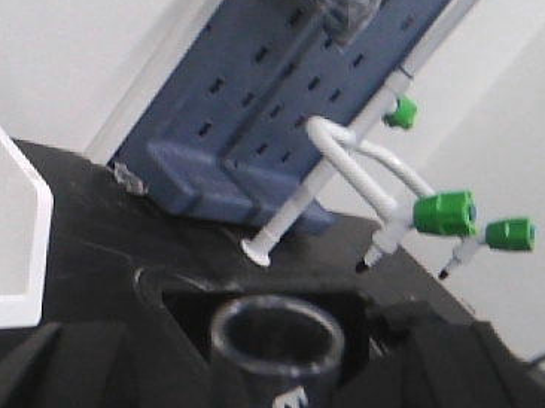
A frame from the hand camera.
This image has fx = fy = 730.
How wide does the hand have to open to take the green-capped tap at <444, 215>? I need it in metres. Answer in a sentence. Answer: The green-capped tap at <444, 215> is roughly 0.036 m across.
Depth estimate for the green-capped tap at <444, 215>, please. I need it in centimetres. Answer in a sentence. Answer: From the viewpoint of this photo, the green-capped tap at <444, 215> is 64.5 cm away.
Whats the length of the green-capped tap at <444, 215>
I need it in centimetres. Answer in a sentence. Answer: Measured along its longest side, the green-capped tap at <444, 215> is about 5.6 cm.
